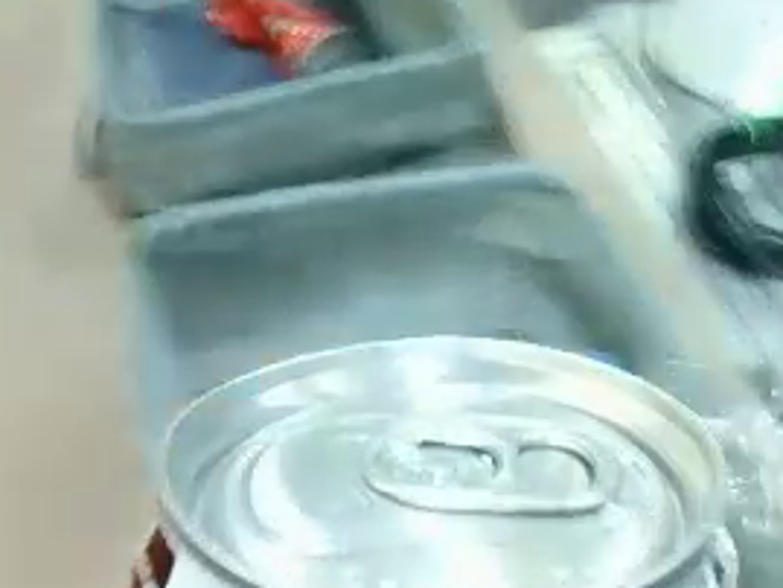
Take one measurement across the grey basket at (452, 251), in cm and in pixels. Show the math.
Physical size ≈ 21.8 cm
Edge pixels: (134, 311), (639, 284)
Apparent size = √((639 − 134)² + (311 − 284)²) = 506 px
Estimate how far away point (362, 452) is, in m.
0.110
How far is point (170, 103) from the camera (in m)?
0.683
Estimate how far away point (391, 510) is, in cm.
10.1
